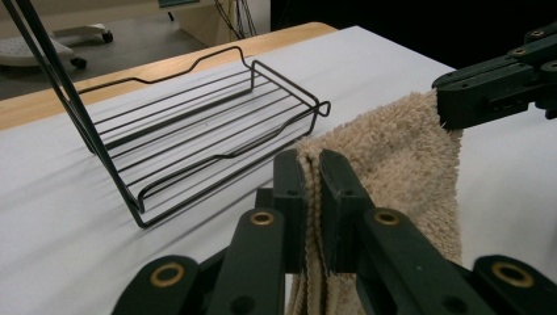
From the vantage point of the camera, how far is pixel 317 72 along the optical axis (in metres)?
0.431

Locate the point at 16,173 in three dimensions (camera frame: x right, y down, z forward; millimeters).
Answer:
(-226, 15, 244)

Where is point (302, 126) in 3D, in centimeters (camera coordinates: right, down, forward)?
(2.9, -3.5, 33.1)

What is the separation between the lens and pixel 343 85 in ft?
1.338

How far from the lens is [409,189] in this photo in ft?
0.337

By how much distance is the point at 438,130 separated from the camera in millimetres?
126

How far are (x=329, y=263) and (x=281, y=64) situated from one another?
39.9 centimetres

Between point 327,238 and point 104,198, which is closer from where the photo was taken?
point 327,238

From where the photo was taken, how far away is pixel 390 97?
1.307ft

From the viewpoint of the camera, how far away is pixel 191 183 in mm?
255

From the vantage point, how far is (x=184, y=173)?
0.263m

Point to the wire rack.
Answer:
(199, 125)

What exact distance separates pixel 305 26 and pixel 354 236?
62.0cm

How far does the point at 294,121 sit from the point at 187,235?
0.178 metres

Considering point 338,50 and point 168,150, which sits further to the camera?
point 338,50

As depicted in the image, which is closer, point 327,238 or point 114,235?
point 327,238

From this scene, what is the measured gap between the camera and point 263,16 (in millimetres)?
1782

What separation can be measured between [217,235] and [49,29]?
1.306 m
